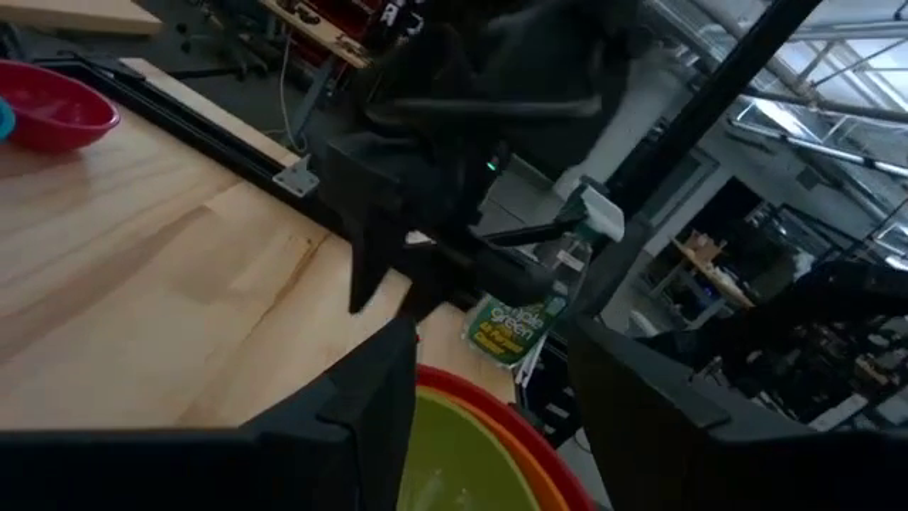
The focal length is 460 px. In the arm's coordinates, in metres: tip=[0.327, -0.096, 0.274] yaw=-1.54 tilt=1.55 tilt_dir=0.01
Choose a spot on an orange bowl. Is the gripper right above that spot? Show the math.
Orange bowl: at (544, 490)
Where the gripper would land: below the picture
Offset right in the picture ~ 0.183 m
Offset up in the picture ~ 0.166 m
Picture right, in the arm's axes = (cos(yaw), sin(yaw)) = (cos(-1.54), sin(-1.54)) = (0.031, -1.000)
Picture up, in the arm's axes = (-sin(yaw), cos(yaw)) = (1.000, 0.031)
Move = offset right * picture right + offset up * picture up = 0.183 * (0.031, -1.000) + 0.166 * (1.000, 0.031) = (0.172, -0.178) m
Target = tip + move = (0.327, -0.096) + (0.172, -0.178) = (0.499, -0.274) m
Length of the move = sqrt(0.172**2 + (-0.178)**2) = 0.248 m
Lined up (within 0.02 m)? 0.248 >= 0.02, so no
